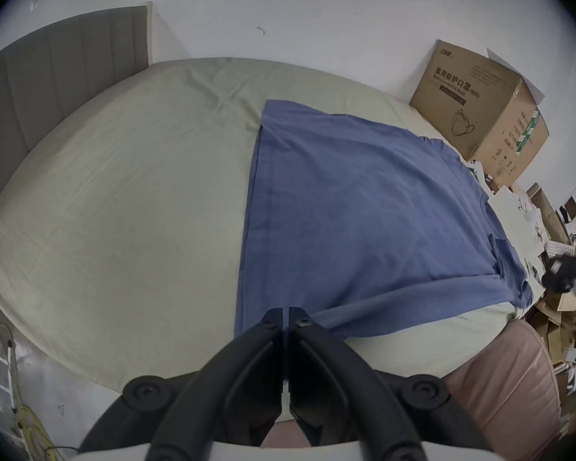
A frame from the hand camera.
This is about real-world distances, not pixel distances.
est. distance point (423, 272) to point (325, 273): 132 millimeters
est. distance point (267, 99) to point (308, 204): 320 millimeters
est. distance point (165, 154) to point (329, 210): 231 millimeters
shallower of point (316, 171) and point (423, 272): point (423, 272)
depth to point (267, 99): 388 millimeters
